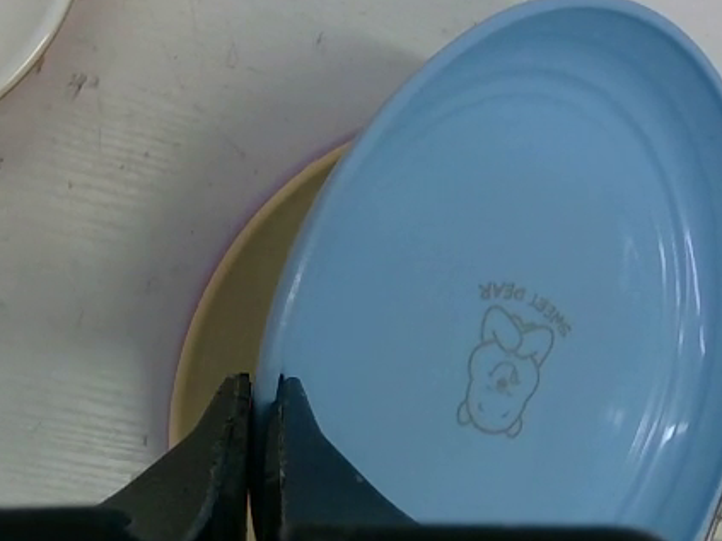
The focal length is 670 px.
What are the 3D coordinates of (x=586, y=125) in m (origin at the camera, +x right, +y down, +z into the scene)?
(0.061, -0.039, 0.191)

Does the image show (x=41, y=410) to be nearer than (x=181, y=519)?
No

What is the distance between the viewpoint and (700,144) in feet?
0.689

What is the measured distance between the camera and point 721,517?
339 millimetres

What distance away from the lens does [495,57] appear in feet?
0.544

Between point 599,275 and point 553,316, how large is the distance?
0.021 meters

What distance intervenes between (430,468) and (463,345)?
0.035 meters

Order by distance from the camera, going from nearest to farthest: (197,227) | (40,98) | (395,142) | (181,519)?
(181,519) < (395,142) < (40,98) < (197,227)

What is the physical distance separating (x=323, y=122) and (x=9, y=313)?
0.120 m

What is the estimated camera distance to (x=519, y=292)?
7.43 inches

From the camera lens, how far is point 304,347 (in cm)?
15.1

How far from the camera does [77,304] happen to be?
7.93 inches

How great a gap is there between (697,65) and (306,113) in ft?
0.378

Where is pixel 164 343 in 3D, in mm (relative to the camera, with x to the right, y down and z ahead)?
(-65, 24, 214)

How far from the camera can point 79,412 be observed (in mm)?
204

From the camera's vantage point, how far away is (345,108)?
235 millimetres

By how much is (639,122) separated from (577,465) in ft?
0.345

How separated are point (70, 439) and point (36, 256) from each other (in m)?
0.059

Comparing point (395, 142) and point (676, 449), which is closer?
point (395, 142)

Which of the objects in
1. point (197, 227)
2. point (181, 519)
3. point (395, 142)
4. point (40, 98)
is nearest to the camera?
point (181, 519)

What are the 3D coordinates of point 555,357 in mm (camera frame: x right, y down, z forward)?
(57, 26, 201)

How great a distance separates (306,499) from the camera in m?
0.080

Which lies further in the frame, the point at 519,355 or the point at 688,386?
the point at 688,386
